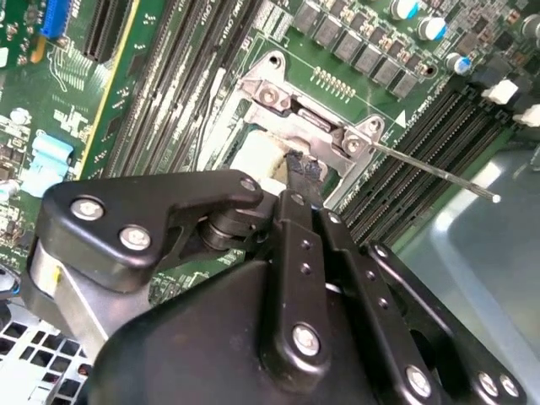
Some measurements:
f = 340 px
> Looking at this photo, what's the depth of the point at (70, 316)?
69 millimeters.
> what is distance of the point at (342, 370) to the camera
69 millimeters.
> depth of the point at (15, 120)
158 millimeters.
> Now find how far the point at (342, 370) is from the point at (483, 143).
142 millimeters.
> If you measured from the camera, would the point at (258, 196) or the point at (99, 336) be closer?
The point at (99, 336).
> The point at (483, 143) is how far from the camera?
160 millimeters.
> is the point at (46, 377) closer than 460 millimeters to the camera
Yes.
> how far the point at (99, 336) from the point at (15, 120)
147 millimeters.
